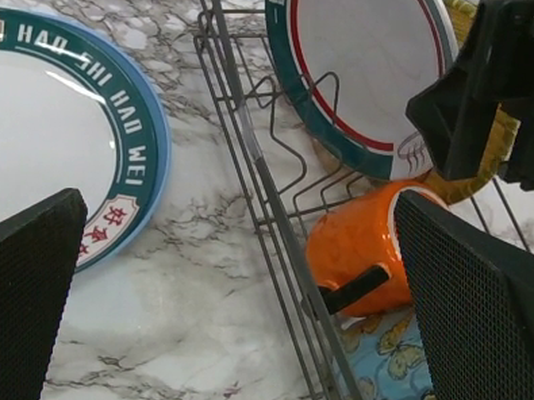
Operator: Which direction, right or left, do you sweep the orange mug seen at (353, 246) to get it farther from the gripper, as the camera sees it?
A) left
B) right
Robot: B) right
Operator: Counting pixel rows from the top of the image, which of the blue mug seen at (383, 343) or the orange mug seen at (353, 246) has the higher row index?
A) the orange mug
B) the blue mug
Robot: B) the blue mug
Operator: To push the blue mug seen at (383, 343) aside, should the gripper travel along the right or left part of the frame?
A) right
B) left
Robot: A) right
